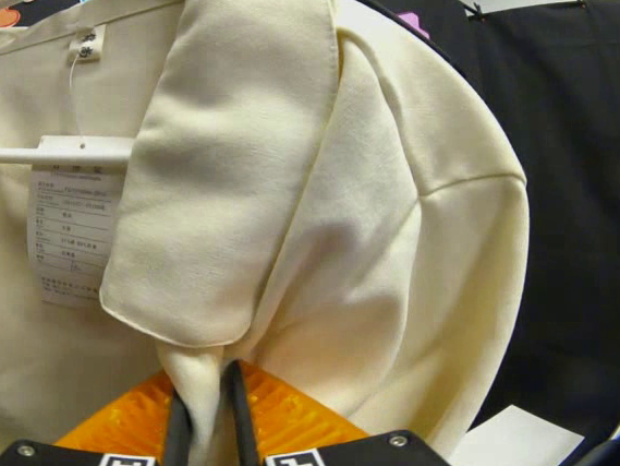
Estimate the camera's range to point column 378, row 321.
12.0 cm

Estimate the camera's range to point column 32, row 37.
10.7 cm

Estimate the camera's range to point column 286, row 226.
9.9 cm

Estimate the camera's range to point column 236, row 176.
9.3 cm

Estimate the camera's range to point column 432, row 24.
101.6 cm

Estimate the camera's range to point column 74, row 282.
12.5 cm

